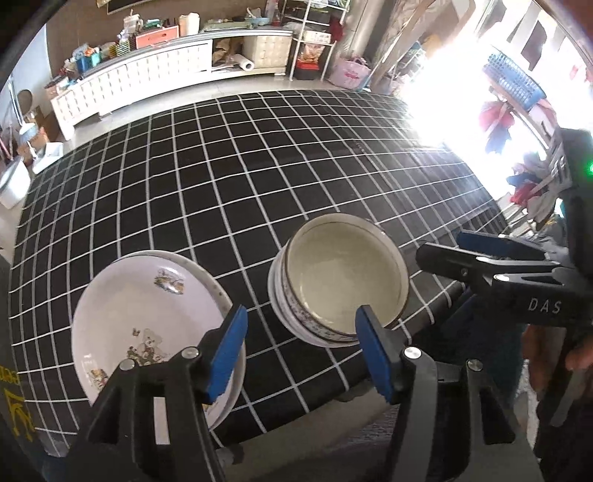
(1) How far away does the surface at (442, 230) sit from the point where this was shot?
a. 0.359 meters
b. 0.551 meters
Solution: a
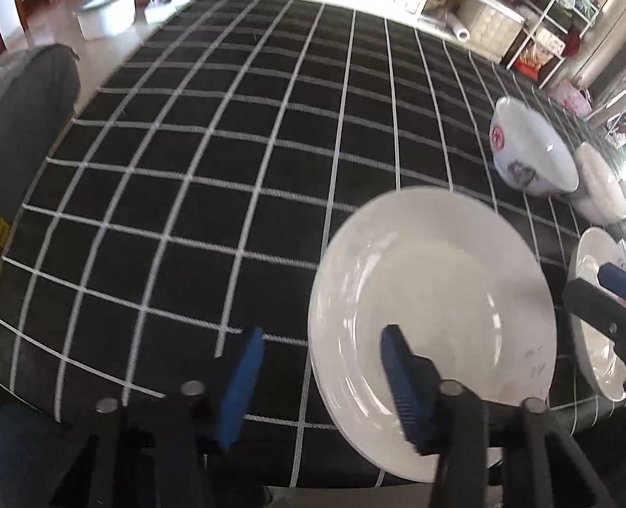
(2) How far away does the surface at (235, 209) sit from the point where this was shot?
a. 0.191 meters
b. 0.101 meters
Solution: a
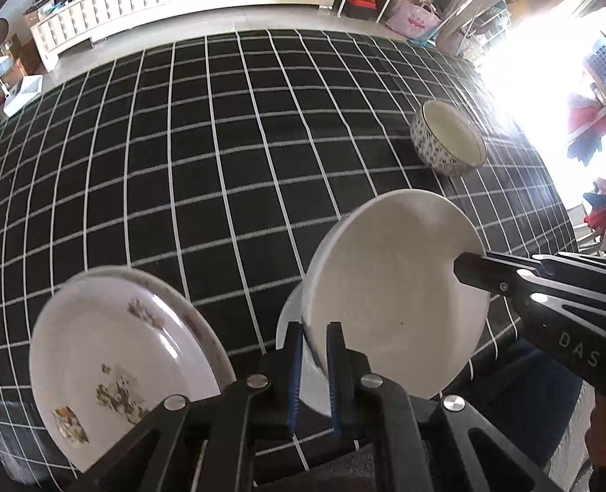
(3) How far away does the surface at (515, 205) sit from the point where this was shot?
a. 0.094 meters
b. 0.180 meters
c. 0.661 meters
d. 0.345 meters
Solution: d
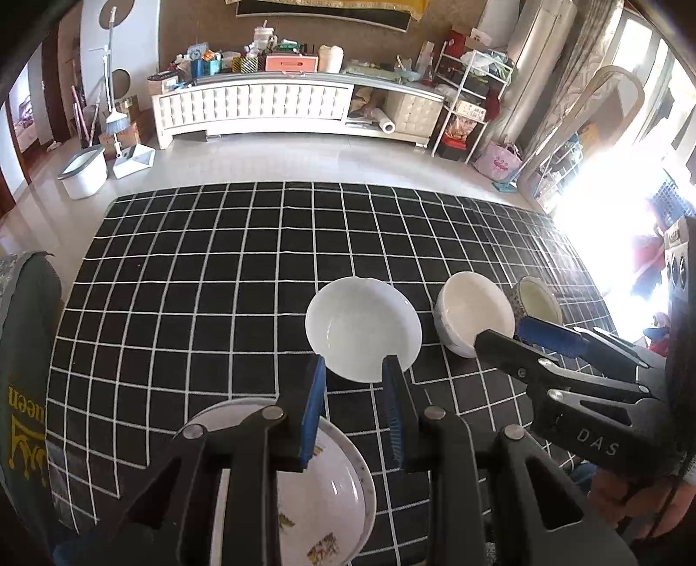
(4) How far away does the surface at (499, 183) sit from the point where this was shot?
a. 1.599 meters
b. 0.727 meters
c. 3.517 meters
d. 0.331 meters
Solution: a
